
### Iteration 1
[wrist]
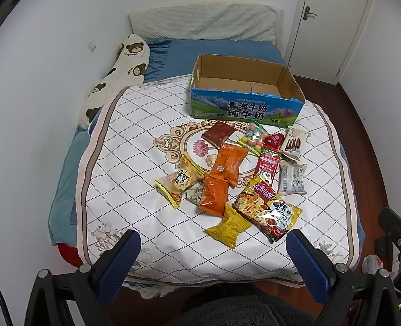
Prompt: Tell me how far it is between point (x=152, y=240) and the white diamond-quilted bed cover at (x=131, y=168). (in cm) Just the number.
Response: 16.7

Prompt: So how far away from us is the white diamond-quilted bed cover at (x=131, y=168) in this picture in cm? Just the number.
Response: 38.5

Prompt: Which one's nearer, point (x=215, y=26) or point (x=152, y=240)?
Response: point (x=152, y=240)

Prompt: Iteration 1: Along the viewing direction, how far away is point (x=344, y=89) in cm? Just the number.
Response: 158.6

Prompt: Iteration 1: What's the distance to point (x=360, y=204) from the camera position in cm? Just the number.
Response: 100.0


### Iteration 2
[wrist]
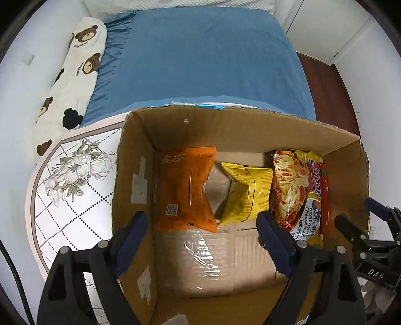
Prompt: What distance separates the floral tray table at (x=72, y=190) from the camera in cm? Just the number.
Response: 18.1


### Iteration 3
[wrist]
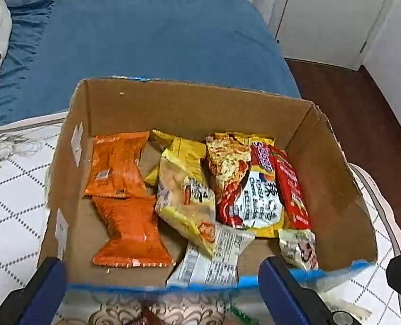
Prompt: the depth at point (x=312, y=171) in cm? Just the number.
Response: 39.2

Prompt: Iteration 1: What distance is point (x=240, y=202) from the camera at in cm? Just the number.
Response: 34.3


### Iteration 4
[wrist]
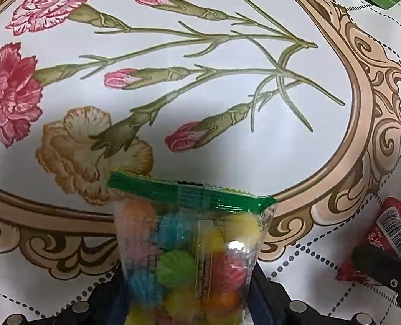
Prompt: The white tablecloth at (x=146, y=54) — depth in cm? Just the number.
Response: 8.9

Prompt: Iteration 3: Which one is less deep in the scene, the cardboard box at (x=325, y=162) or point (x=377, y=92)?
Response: cardboard box at (x=325, y=162)

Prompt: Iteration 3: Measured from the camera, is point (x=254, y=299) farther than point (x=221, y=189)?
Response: No.

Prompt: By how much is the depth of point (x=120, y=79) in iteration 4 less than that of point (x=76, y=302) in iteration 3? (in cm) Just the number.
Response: 16.9

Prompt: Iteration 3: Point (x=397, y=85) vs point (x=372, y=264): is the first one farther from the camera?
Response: Yes.

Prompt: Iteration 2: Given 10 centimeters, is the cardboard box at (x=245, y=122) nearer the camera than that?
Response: No.

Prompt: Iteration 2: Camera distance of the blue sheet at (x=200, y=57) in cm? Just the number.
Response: 57.7

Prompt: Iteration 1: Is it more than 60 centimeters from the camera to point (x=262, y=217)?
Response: No.

